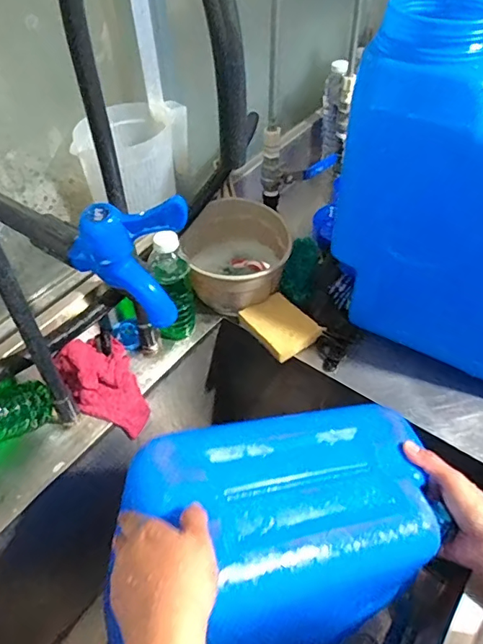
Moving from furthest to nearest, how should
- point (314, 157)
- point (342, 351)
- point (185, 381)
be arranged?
point (314, 157) > point (185, 381) > point (342, 351)

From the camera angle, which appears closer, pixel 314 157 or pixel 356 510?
pixel 356 510

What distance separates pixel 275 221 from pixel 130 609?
582 millimetres

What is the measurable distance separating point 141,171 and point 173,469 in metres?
0.415

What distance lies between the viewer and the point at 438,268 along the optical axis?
578mm

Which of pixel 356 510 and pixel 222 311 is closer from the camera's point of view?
pixel 356 510

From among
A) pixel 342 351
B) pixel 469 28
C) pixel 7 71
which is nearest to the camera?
pixel 469 28

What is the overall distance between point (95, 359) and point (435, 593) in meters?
0.621

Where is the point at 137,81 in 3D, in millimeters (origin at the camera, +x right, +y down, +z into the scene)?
(-154, -354, 709)

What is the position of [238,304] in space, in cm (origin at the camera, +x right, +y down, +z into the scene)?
(-0.5, -2.7, 75.3)

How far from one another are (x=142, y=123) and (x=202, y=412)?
470 mm

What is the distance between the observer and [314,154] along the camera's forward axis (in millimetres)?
1023

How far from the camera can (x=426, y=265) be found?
1.913 feet

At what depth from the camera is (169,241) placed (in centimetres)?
62.9

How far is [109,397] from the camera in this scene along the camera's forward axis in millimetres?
665

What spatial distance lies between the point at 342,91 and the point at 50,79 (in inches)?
21.21

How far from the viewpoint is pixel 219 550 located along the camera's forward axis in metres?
0.415

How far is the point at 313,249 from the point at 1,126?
0.493m

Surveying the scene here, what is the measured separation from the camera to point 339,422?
55.6 centimetres

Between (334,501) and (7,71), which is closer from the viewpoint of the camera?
(334,501)

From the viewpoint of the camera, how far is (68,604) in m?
0.936

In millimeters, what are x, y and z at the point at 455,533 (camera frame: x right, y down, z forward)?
(211, 208, 513)

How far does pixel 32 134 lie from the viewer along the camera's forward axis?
652 millimetres
